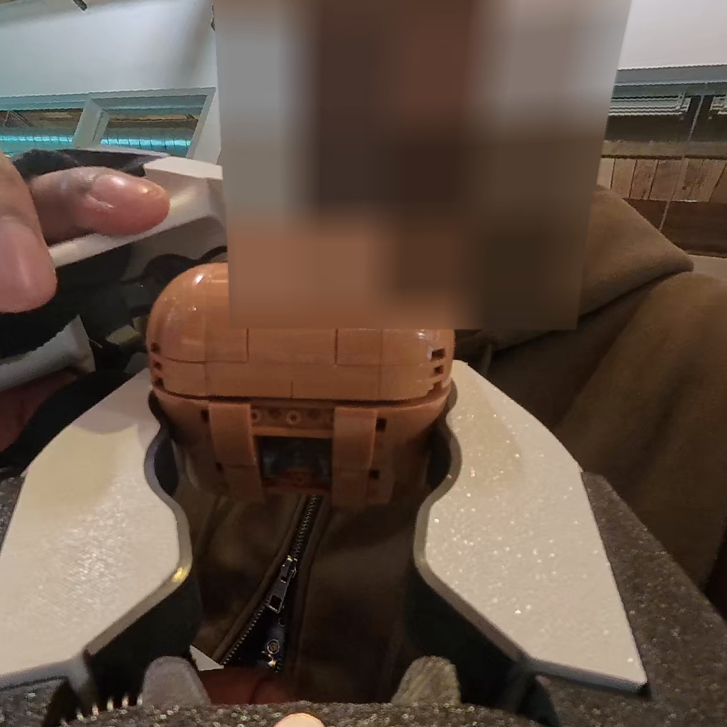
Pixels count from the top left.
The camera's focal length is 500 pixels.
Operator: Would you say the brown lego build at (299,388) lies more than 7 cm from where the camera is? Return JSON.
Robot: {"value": true}
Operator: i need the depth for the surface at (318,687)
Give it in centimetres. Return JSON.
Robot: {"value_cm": 27.4}
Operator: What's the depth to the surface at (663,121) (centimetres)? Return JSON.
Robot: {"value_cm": 227.2}
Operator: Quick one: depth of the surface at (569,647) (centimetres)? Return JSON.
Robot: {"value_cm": 6.3}
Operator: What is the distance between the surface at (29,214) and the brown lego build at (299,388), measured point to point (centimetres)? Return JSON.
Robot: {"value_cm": 6.7}
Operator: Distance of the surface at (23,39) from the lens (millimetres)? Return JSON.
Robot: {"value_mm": 3313}
